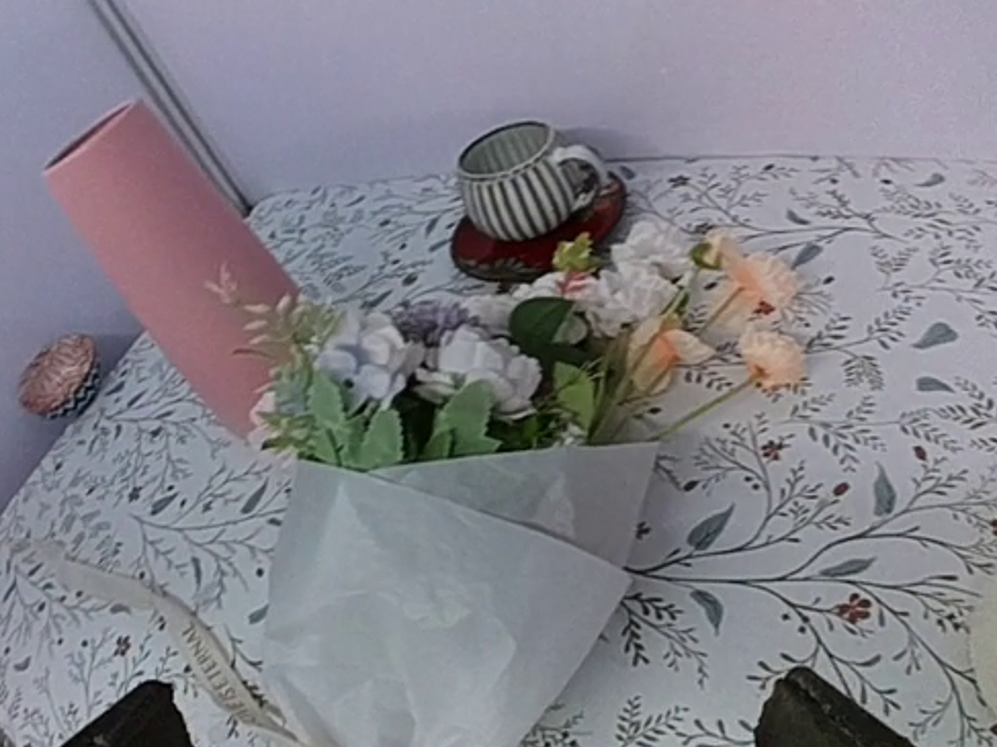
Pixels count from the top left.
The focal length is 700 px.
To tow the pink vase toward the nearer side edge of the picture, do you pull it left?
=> Yes
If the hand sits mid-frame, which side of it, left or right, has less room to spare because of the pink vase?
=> Left
